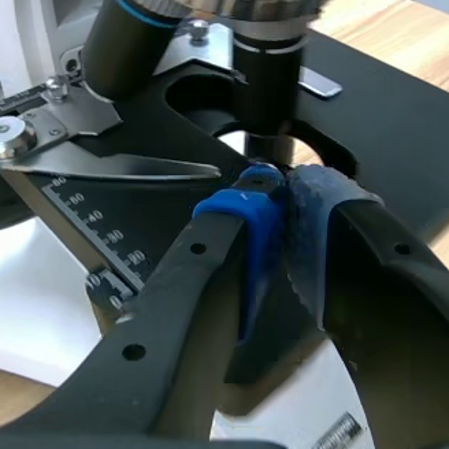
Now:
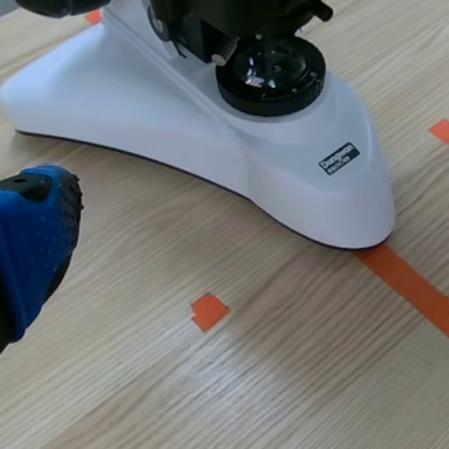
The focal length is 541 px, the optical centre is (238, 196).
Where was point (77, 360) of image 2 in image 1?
out of view
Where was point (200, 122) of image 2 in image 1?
hidden
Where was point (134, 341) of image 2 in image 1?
out of view
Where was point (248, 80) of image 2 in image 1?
hidden
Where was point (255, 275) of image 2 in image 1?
out of view
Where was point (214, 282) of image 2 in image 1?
out of view
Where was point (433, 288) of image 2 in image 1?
out of view
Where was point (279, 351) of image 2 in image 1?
out of view
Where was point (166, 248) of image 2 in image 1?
out of view
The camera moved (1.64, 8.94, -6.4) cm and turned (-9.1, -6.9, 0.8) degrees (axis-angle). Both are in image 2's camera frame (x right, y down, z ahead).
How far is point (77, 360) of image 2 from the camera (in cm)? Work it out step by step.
Match in image 1: out of view, so can't triangulate
Estimated depth ≈ 30.5 cm
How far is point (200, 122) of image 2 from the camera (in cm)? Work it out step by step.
Match in image 1: hidden, so can't triangulate
Estimated depth ≈ 32.4 cm
